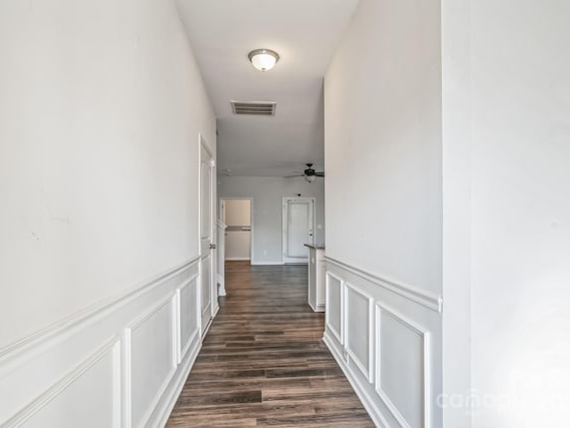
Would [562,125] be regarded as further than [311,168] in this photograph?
No

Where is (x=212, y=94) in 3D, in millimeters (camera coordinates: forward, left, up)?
(3589, 821, 1364)

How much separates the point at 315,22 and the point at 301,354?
8.98 feet

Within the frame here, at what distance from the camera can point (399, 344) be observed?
61.2 inches

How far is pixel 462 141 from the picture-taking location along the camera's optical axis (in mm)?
1162

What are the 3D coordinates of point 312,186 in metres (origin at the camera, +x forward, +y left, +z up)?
(9.33, -0.82, 0.81)

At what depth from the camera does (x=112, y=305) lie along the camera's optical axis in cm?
122

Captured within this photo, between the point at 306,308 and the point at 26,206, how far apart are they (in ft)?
12.9

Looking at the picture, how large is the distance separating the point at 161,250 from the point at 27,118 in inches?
46.6

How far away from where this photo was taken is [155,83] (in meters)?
1.77

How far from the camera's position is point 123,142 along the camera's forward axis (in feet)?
4.46

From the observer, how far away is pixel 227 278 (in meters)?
6.90

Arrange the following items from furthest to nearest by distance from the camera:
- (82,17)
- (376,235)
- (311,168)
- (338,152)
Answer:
(311,168)
(338,152)
(376,235)
(82,17)

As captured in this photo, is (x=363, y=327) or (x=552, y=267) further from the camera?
(x=363, y=327)

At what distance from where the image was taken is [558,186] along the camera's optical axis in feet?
3.75

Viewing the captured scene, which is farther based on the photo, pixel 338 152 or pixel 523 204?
pixel 338 152

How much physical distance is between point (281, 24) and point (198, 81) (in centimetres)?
106

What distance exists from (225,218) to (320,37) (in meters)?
8.38

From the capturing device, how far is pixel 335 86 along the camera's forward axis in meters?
2.79

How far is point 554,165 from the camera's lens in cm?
115

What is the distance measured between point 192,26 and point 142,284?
76.8 inches

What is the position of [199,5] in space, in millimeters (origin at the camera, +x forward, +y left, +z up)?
(2147, 580, 1425)

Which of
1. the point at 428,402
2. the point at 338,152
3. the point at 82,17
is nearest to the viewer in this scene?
the point at 82,17
